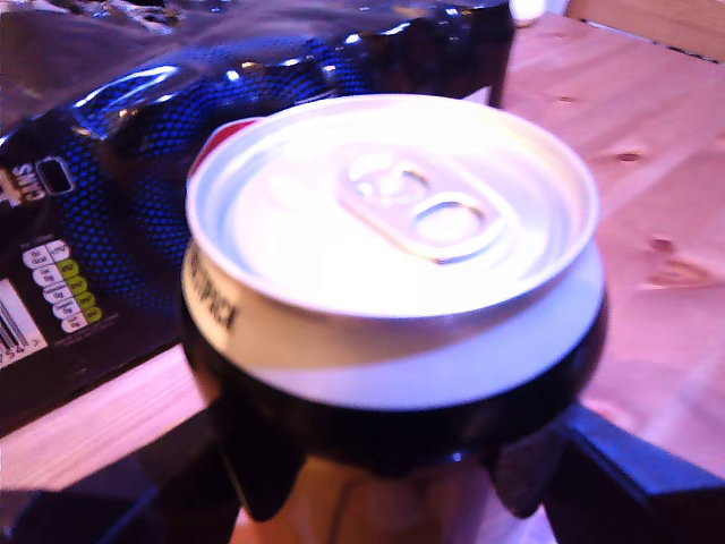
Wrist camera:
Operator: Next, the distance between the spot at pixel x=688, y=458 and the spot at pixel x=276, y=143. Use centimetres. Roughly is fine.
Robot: That's roughly 23 cm.
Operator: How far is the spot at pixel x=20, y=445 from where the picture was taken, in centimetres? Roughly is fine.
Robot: Close to 22 cm.
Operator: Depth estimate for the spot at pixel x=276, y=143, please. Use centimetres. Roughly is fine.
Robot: 8 cm.
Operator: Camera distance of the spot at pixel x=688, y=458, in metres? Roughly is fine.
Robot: Roughly 0.22 m.
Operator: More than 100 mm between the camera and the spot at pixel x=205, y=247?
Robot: No.
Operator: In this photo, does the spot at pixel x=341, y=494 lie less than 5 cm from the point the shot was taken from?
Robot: No.
